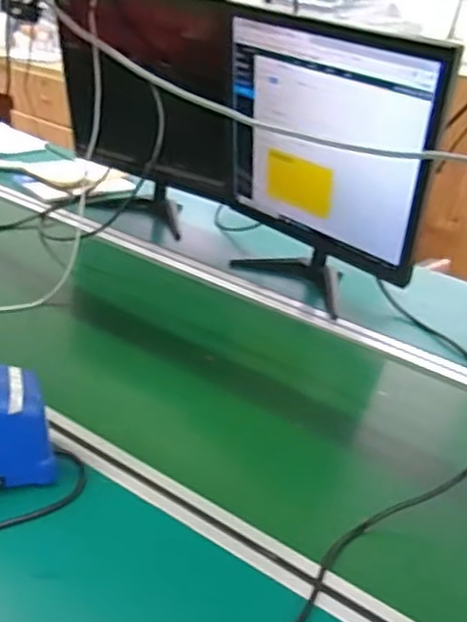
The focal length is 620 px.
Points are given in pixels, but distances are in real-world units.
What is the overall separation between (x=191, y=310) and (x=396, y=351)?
1.195ft

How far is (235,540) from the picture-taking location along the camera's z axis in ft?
1.82

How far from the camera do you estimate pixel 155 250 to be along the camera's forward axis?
3.712 feet

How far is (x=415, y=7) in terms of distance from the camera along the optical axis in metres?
2.21

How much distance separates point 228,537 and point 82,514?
0.14 meters

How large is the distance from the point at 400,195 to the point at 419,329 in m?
0.23

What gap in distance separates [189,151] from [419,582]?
2.980 ft

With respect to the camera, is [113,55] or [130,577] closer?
[130,577]

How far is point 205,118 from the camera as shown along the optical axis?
4.182 feet

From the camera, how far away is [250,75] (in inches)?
38.92

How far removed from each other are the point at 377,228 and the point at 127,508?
0.55 meters

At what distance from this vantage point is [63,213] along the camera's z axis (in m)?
1.23

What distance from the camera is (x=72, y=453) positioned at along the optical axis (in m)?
0.62

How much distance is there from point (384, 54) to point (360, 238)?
0.24 m

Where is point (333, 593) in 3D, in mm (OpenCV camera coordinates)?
(87, 247, 506)

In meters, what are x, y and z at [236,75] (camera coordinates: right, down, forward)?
(0.001, -0.337, 1.003)

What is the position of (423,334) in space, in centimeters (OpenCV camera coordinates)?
(29.2, 4.4, 97.7)

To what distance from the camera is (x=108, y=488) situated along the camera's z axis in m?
0.59

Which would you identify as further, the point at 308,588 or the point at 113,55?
the point at 113,55

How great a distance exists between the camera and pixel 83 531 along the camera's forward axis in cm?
54.4
